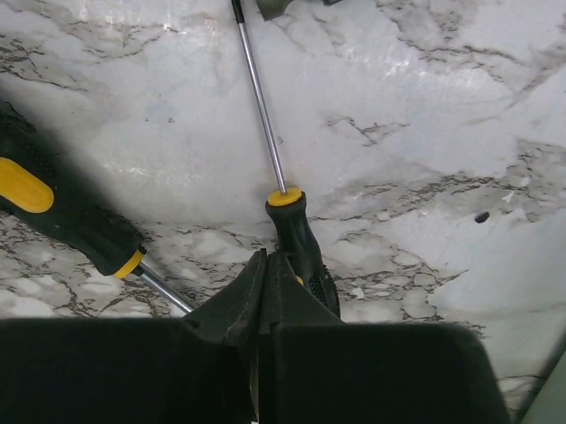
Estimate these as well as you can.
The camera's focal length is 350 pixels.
[request] Estimate how far the short yellow-and-black screwdriver at <40, 193> sits to the left or right of the gripper tips.
[reply] Left by 83 mm
[request] Sideways distance, fingertips to the black-yellow screwdriver at <286, 205>?
[reply] Right by 7 mm
[request] Compute the distance along the gripper's forward axis from the finger tips to the short yellow-and-black screwdriver at <40, 193>.
[reply] 5 mm
